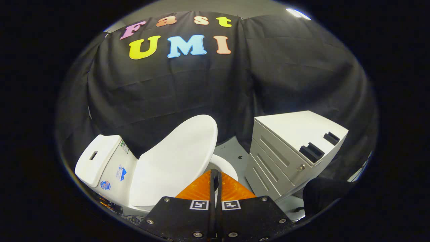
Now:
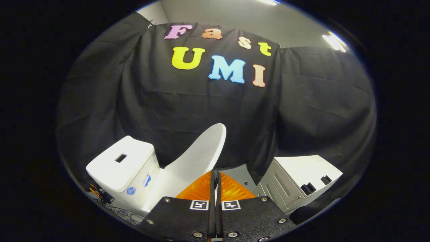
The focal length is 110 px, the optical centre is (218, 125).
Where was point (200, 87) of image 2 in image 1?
[161, 69]
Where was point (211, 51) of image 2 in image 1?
[167, 35]
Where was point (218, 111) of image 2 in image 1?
[186, 86]
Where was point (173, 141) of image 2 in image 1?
[151, 130]
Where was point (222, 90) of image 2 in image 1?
[185, 65]
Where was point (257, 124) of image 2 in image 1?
[232, 92]
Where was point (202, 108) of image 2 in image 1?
[169, 88]
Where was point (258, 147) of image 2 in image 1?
[241, 116]
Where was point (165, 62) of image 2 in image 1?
[124, 58]
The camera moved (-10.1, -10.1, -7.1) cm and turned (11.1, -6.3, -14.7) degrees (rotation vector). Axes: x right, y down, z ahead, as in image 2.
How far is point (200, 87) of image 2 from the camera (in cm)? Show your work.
Match in image 1: (161, 69)
Lens distortion: too large to triangulate
Depth by eye ≈ 98.2 cm
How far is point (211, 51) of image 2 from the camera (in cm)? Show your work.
Match in image 1: (167, 35)
Lens distortion: too large to triangulate
Depth by eye ≈ 90.7 cm
